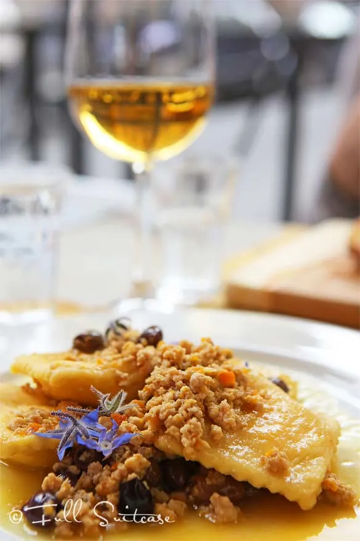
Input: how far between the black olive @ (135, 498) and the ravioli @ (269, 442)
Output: 5.5 centimetres.
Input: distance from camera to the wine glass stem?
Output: 60.3 centimetres.
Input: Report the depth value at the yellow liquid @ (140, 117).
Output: 58.1 centimetres.
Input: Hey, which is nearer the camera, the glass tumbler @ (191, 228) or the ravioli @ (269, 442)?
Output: The ravioli.
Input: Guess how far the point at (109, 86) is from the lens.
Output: 57.8 centimetres.
